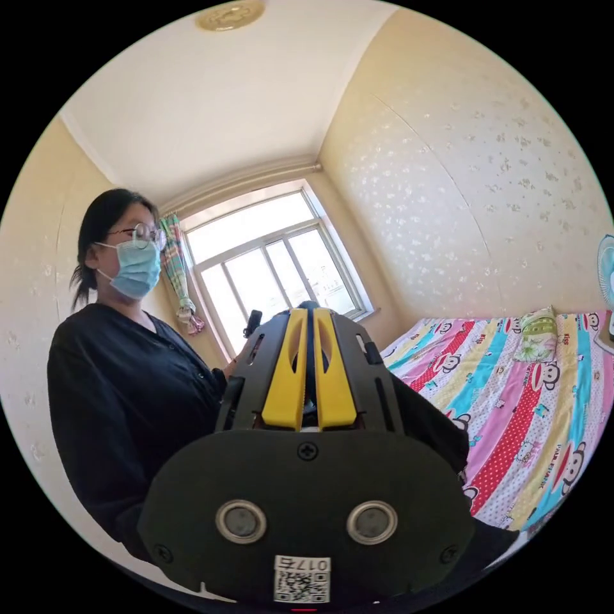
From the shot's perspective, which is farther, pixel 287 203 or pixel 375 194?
pixel 287 203

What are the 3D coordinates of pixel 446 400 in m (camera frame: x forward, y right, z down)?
(0.648, 0.699, 0.432)

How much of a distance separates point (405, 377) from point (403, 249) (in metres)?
1.26

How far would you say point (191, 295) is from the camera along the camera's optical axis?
1.73m

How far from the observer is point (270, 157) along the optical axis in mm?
1751

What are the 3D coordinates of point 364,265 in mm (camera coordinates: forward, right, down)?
(2074, 740, -567)

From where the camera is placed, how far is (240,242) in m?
2.04

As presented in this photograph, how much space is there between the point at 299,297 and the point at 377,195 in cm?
143.4

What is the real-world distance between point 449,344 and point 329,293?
57.95 inches

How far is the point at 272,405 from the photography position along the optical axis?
0.206 feet

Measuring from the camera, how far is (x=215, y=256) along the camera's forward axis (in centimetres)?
195.0

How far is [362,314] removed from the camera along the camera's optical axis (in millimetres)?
2098

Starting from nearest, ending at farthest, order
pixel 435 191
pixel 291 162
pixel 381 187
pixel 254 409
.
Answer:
pixel 254 409, pixel 435 191, pixel 381 187, pixel 291 162

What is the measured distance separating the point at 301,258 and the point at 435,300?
159.1 centimetres

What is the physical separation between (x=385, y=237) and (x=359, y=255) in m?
0.41

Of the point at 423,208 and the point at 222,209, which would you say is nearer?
the point at 423,208

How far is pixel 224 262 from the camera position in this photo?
1.98 metres

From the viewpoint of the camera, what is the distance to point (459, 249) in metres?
1.01

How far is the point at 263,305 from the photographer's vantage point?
203.4 cm

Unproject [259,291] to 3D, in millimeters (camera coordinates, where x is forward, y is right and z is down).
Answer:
(2043, -509, -244)

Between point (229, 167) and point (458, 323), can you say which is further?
point (229, 167)

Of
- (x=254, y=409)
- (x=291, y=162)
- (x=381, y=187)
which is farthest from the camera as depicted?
(x=291, y=162)

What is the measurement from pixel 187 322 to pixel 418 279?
2399 millimetres
